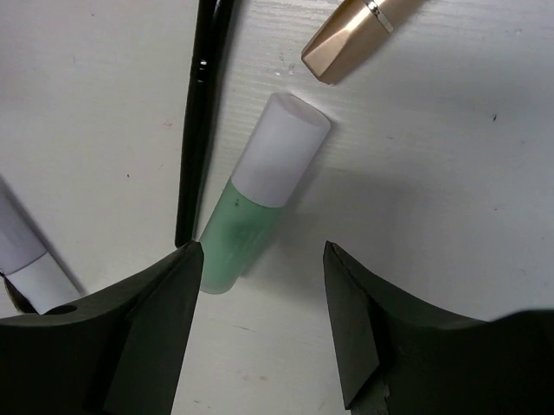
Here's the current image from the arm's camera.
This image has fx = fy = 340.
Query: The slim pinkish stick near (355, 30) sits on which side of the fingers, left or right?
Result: Right
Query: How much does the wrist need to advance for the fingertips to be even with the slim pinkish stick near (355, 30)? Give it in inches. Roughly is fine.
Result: 2 in
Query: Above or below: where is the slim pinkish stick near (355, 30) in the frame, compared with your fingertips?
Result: Above
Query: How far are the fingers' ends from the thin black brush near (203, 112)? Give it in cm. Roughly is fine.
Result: 7 cm
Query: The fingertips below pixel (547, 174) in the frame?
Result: Yes
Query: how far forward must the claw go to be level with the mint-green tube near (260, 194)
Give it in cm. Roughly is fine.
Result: 3 cm
